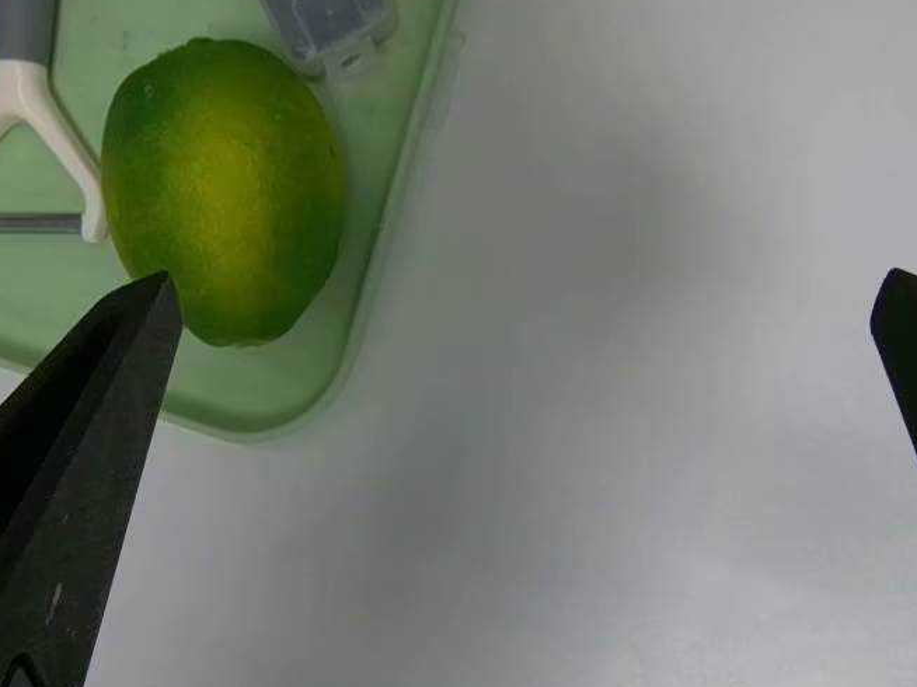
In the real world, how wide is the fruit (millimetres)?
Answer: 63
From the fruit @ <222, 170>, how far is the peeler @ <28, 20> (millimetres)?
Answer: 119
